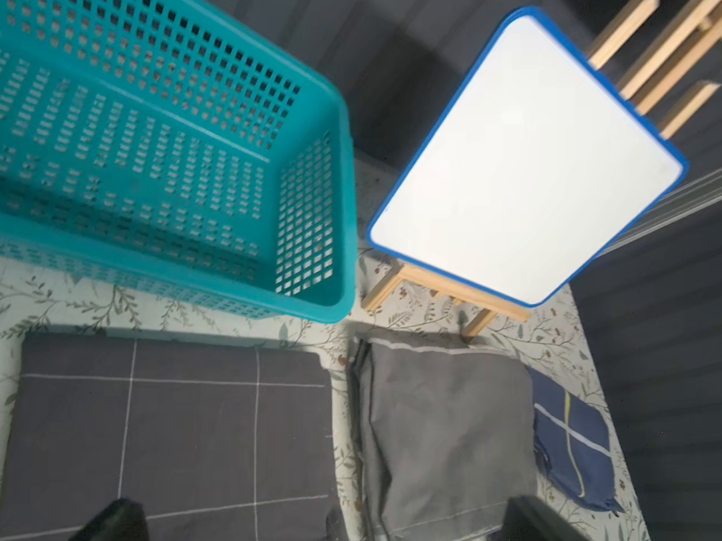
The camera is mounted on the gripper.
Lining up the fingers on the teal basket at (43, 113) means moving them 24 centimetres left and 7 centimetres up.
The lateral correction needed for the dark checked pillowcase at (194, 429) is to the left.
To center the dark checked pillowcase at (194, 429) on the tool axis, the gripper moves 10 centimetres left and 13 centimetres down.
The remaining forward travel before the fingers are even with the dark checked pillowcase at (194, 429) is 16 centimetres.
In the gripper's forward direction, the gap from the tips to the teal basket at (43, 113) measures 30 centimetres.
